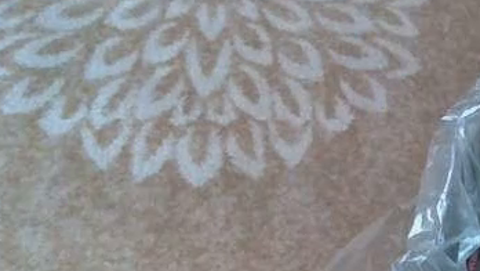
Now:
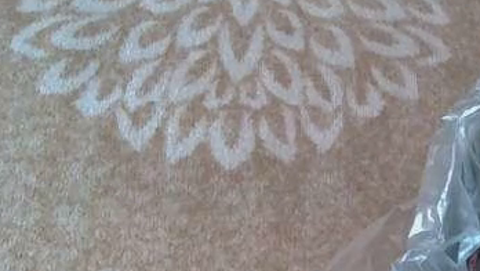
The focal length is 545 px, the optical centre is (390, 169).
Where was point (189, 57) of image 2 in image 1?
[156, 73]
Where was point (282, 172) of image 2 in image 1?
[250, 188]
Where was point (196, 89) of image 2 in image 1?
[163, 105]
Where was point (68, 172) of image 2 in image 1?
[32, 192]
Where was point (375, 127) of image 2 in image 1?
[344, 141]
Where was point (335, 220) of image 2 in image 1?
[304, 236]
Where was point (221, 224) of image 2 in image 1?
[188, 242]
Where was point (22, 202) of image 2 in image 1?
out of view
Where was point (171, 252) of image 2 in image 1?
out of view
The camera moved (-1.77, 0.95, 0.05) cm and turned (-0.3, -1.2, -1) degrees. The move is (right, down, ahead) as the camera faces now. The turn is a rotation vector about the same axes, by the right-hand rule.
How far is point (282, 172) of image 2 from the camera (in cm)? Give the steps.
Match in image 1: (250, 188)
Lens distortion: small
Corrected for the turn = (250, 188) rotated by (0.3, 1.2, 1) degrees = (262, 183)
Shift in x = 262 - 282 = -20 px
Pixels from centre = 262 - 390 = -128 px
Depth = (focal length · move right - pixels from centre · move ahead) / shift = (545 · (-1.77) - (-128) · 0.05) / (-20) = (-964.65 - (-6.4)) / (-20) = -958.25 / (-20) = 47.9 cm
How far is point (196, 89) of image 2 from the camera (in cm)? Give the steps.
Match in image 1: (163, 105)
Lens distortion: small
Corrected for the turn = (163, 105) rotated by (0.3, 1.2, 1) degrees = (177, 99)
Shift in x = 177 - 196 = -19 px
Pixels from centre = 177 - 390 = -213 px
Depth = (focal length · move right - pixels from centre · move ahead) / shift = (545 · (-1.77) - (-213) · 0.05) / (-19) = (-964.65 - (-10.65)) / (-19) = -954 / (-19) = 50.2 cm
